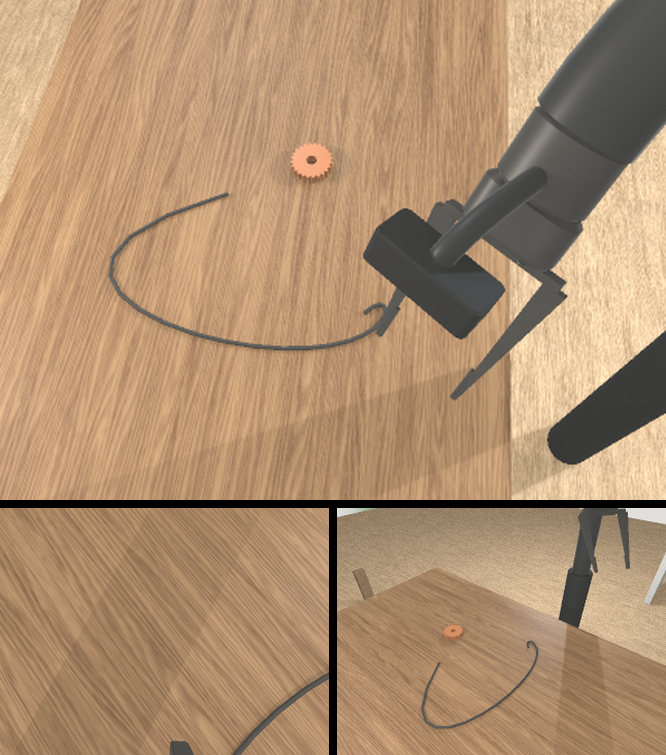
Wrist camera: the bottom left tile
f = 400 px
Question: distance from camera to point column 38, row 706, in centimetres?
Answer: Depth: 33.6 cm.

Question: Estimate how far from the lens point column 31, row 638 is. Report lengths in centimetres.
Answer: That's 34.9 cm.

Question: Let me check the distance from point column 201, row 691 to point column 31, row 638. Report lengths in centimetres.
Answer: ~15.7 cm

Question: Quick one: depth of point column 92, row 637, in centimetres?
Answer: It's roughly 36.0 cm from the lens.

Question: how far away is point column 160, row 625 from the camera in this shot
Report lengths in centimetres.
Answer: That's 37.5 cm.

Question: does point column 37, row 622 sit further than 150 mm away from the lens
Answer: yes

